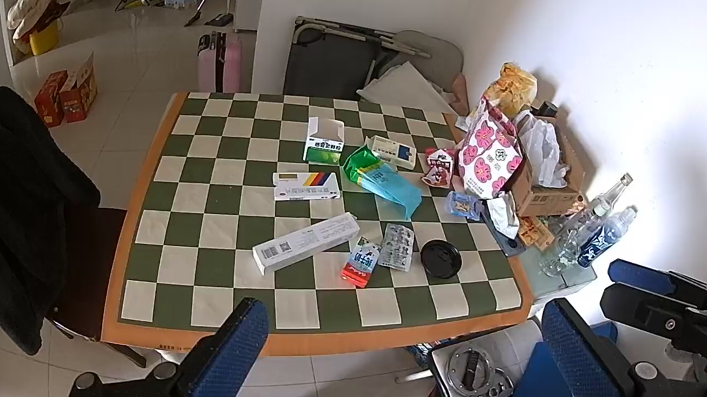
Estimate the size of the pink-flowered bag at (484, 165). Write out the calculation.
Real span ≈ 22.0 cm
Endpoints: (472, 192), (507, 118)
Span in pixels = sqrt((507 - 472)^2 + (192 - 118)^2) = 82 px
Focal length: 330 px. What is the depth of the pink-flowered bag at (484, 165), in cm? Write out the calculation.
Distance = focal length * real span / span in pixels = 330 * 22.0 / 82 = 88.5 cm
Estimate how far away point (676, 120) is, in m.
0.612
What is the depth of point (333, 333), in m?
0.539
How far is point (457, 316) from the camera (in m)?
0.646
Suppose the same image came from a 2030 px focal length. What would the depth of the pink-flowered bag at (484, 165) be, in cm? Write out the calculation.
Distance = focal length * real span / span in pixels = 2030 * 22.0 / 82 = 544.6 cm
